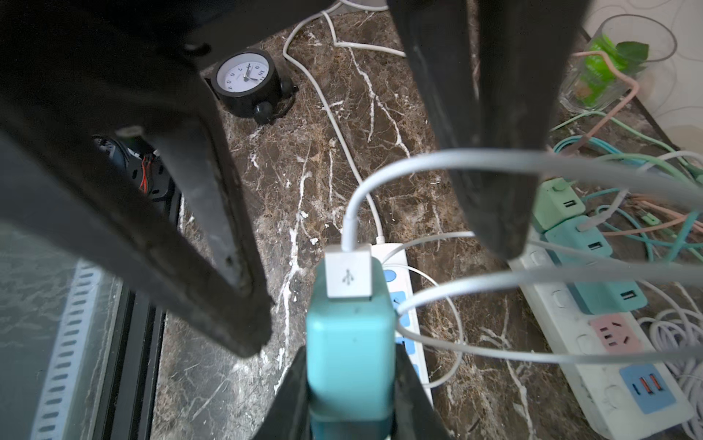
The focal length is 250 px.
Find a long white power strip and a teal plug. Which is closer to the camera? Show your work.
Long white power strip: pixel (618, 391), depth ≈ 22.5 cm
Teal plug: pixel (350, 324), depth ≈ 6.7 cm
Depths: 6.7 < 22.5
Closer to the camera: teal plug
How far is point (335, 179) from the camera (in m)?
0.36
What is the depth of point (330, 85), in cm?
42.5
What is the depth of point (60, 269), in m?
0.33
